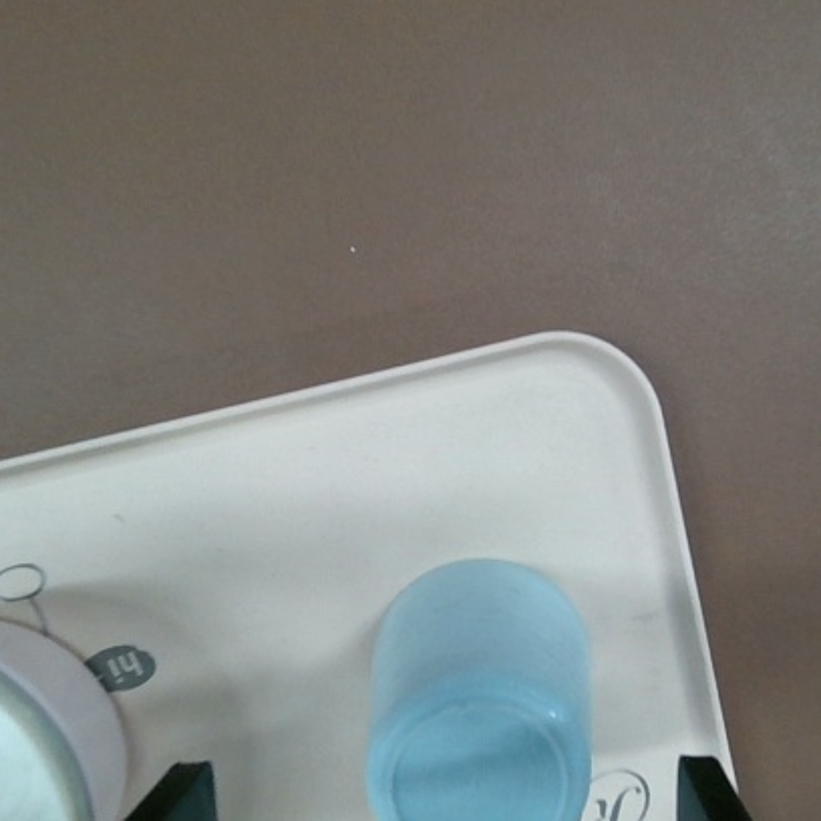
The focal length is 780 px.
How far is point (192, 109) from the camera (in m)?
0.247
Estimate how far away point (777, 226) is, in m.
0.257
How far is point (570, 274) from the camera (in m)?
0.257
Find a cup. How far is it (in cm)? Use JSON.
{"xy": [479, 745], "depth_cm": 18.9}
